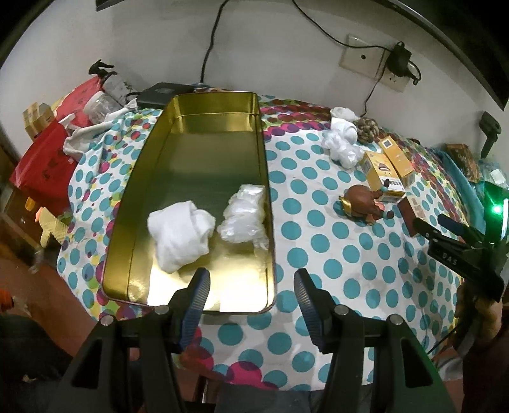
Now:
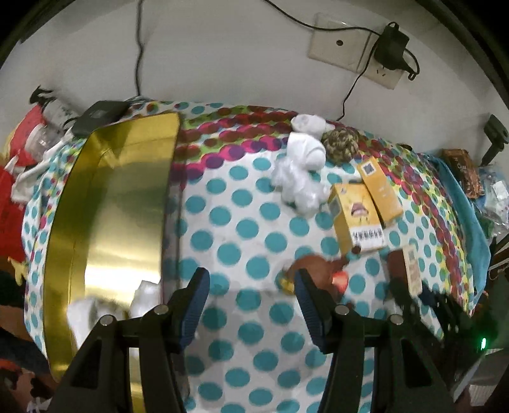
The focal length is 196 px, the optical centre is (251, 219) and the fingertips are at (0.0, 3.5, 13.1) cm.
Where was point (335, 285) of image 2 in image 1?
[376, 205]
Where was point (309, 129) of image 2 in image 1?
[344, 117]
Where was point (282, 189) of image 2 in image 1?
[330, 151]
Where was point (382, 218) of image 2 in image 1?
[400, 174]
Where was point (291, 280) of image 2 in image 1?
[347, 199]
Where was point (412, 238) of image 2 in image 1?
[423, 200]
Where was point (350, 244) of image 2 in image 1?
[381, 184]
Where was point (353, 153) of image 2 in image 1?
[375, 135]
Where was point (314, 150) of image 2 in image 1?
[350, 128]
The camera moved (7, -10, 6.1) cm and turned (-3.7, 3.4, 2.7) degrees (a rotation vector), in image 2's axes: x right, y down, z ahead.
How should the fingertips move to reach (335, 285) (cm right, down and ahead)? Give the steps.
Match in image 1: (376, 205)
Lens distortion: too large to triangulate
Depth ~ 16.3 cm
Right of the camera ~ 7.8 cm
Down from the camera ~ 6.2 cm
From the fingertips = (right, down, depth) - fingertips = (7.8, 6.2, 16.3) - (0.0, 3.5, 13.1) = (7.8, 2.7, 3.2) cm
Between the fingers? no
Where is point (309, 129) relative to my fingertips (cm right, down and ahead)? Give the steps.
Match in image 1: (344, 117)
Lens distortion: too large to triangulate
Depth ~ 25.1 cm
Right of the camera ~ 8.4 cm
Down from the camera ~ -13.0 cm
From the fingertips = (right, down, depth) - fingertips = (8.4, -13.0, 25.1) - (0.0, 3.5, 13.1) = (8.4, -16.5, 12.0) cm
Between the fingers? no
